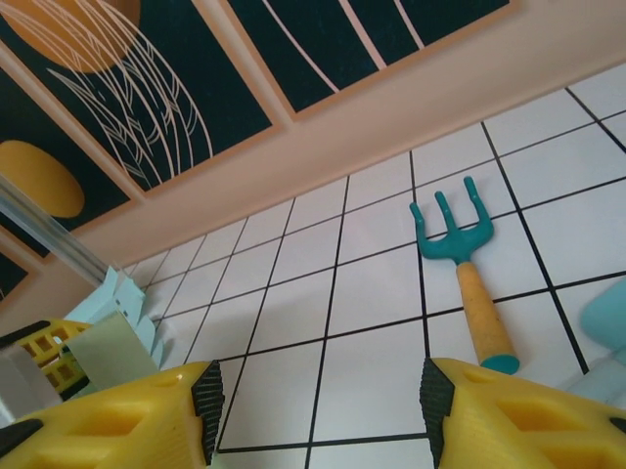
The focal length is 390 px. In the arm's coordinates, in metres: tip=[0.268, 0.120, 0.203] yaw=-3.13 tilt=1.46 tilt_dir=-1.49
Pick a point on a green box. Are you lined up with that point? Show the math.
Green box: at (109, 353)
Going straight down, the gripper lands: below the image
Error right in the image ~ -0.189 m
Error up in the image ~ 0.115 m
Image right, in the arm's axes = (cos(yaw), sin(yaw)) = (cos(-3.13), sin(-3.13)) = (-1.000, -0.012)
Image up, in the arm's axes = (-sin(yaw), cos(yaw)) = (0.012, -1.000)
Move = error right * image right + error up * image up = -0.189 * (-1.000, -0.012) + 0.115 * (0.012, -1.000) = (0.190, -0.113) m
New position = tip + move = (0.268, 0.120) + (0.190, -0.113) = (0.458, 0.007) m
Distance to move = sqrt(0.190**2 + (-0.113)**2) = 0.221 m
Lined up (within 0.02 m)? 0.221 >= 0.02, so no
